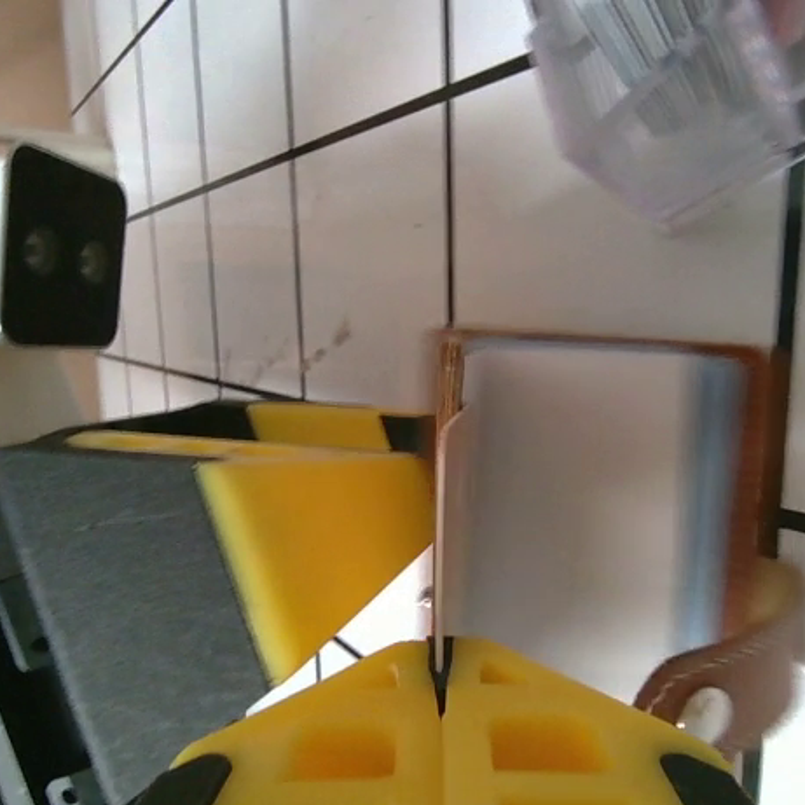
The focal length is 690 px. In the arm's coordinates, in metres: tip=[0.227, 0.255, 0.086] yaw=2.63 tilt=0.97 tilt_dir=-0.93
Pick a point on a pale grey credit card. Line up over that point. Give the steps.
Pale grey credit card: pixel (585, 507)
Where the gripper would land: (748, 563)
Gap right in the image ≈ -0.041 m
Gap up in the image ≈ 0.005 m
Image right, in the arm's axes = (cos(yaw), sin(yaw)) = (cos(2.63), sin(2.63)) = (-0.872, 0.490)
Image up, in the arm's axes = (-sin(yaw), cos(yaw)) = (-0.490, -0.872)
Move = gap right × image right + gap up × image up = -0.041 × (-0.872, 0.490) + 0.005 × (-0.490, -0.872) = (0.033, -0.024) m
Goal = tip + move = (0.227, 0.255) + (0.033, -0.024) = (0.260, 0.231) m
Distance to move = √(0.033² + (-0.024)²) = 0.041 m
Already lined up (within 0.02 m)? 0.041 ≥ 0.02, so no
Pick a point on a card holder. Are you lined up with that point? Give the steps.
Card holder: pixel (756, 472)
Where the gripper would land: (748, 563)
Gap right in the image ≈ 0.001 m
Gap up in the image ≈ 0.019 m
Image right, in the arm's axes = (cos(yaw), sin(yaw)) = (cos(2.63), sin(2.63)) = (-0.872, 0.490)
Image up, in the arm's axes = (-sin(yaw), cos(yaw)) = (-0.490, -0.872)
Move = gap right × image right + gap up × image up = 0.001 × (-0.872, 0.490) + 0.019 × (-0.490, -0.872) = (-0.010, -0.016) m
Goal = tip + move = (0.227, 0.255) + (-0.010, -0.016) = (0.217, 0.239) m
Distance to move = √((-0.010)² + (-0.016)²) = 0.019 m
Lined up (within 0.02 m)? 0.019 < 0.02, so yes
